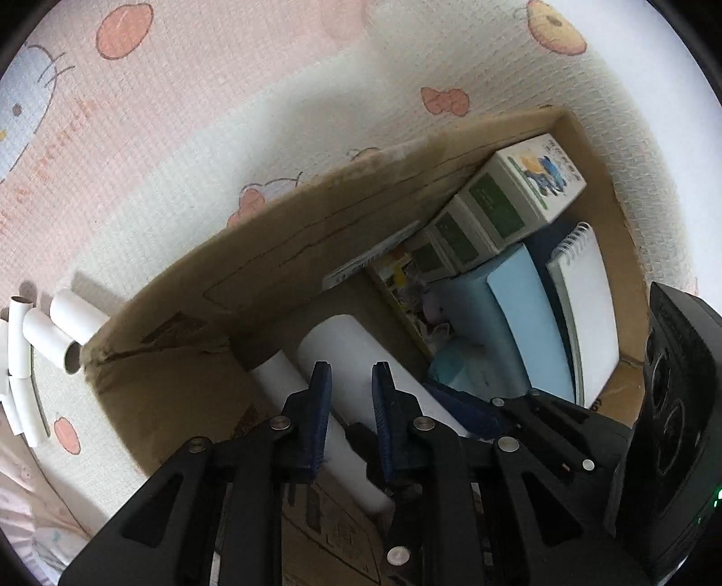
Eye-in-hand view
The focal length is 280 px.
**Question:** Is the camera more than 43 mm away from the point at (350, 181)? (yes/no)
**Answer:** yes

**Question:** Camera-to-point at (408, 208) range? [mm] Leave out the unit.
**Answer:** 140

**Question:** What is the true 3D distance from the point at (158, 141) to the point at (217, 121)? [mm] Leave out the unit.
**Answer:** 76

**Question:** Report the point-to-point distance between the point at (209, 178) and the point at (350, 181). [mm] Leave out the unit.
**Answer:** 243

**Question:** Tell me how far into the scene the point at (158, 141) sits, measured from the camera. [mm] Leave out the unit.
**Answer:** 219

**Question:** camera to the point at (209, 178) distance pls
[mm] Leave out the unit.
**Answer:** 244

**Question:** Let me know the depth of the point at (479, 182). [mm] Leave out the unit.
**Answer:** 142

